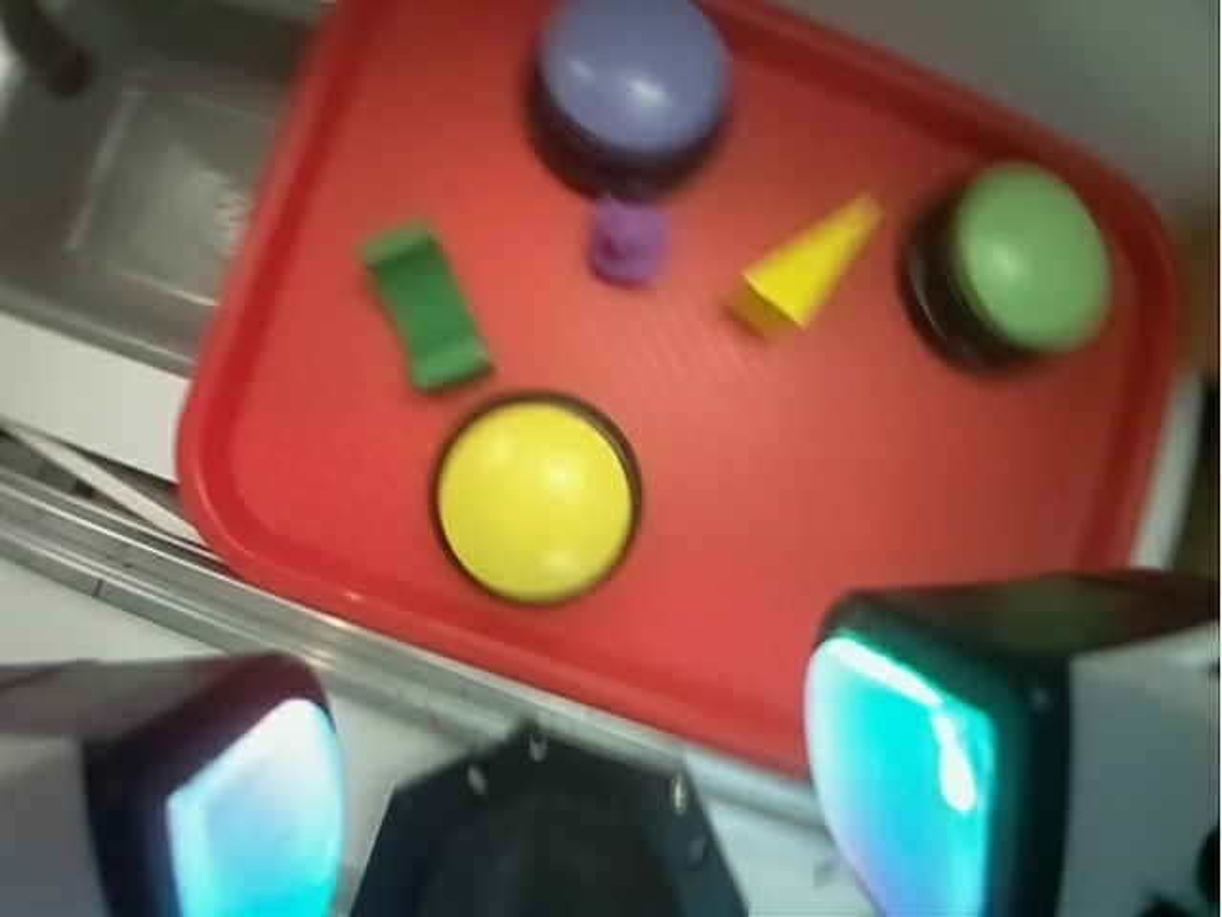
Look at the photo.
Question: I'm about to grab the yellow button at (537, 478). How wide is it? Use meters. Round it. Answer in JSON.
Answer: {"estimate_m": 0.07}

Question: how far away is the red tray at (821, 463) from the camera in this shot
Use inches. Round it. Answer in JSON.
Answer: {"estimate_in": 11}

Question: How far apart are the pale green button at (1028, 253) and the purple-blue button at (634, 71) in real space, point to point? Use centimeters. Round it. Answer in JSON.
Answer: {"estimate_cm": 17}

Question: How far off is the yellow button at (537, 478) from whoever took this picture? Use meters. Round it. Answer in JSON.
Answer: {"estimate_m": 0.23}

